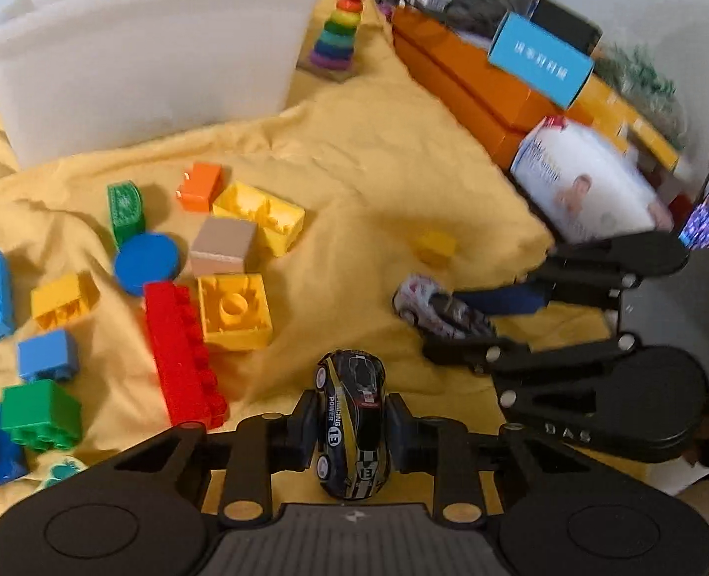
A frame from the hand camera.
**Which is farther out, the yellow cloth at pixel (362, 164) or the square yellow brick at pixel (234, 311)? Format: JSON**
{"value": "yellow cloth"}

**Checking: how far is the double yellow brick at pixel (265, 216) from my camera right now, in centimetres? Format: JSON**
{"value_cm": 19.9}

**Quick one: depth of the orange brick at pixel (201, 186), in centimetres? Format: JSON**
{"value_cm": 20.4}

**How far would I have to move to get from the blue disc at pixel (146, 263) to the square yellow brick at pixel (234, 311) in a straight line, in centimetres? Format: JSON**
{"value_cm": 6.2}

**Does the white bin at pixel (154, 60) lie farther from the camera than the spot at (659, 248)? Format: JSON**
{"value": true}

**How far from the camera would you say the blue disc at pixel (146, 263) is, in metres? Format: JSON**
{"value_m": 0.172}

